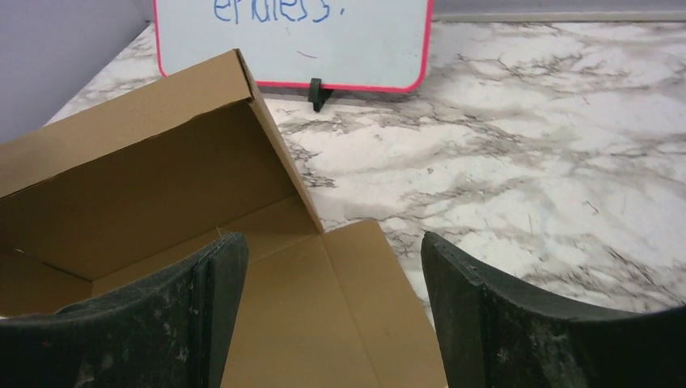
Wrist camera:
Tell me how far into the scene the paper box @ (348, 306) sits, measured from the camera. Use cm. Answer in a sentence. The camera depth at the paper box @ (348, 306) is 31.0 cm.
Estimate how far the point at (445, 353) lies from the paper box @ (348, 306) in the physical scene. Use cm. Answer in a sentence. The point at (445, 353) lies at a distance from the paper box @ (348, 306) of about 20.1 cm.
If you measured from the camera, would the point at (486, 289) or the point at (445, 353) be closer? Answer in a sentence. In the depth comparison of the point at (486, 289) and the point at (445, 353), the closer one is the point at (486, 289).
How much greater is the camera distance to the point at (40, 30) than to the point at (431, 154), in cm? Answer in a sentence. Taking the point at (431, 154) as the reference, the point at (40, 30) is farther away by 21.8 cm.
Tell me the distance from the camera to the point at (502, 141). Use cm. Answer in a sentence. From the lens, the point at (502, 141) is about 38.1 cm away.
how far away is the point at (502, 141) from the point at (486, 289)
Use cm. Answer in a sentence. The segment joining the point at (486, 289) and the point at (502, 141) has a length of 33.7 cm.
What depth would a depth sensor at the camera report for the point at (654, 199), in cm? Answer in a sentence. The range from the camera to the point at (654, 199) is 31.1 cm.
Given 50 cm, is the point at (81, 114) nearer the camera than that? yes
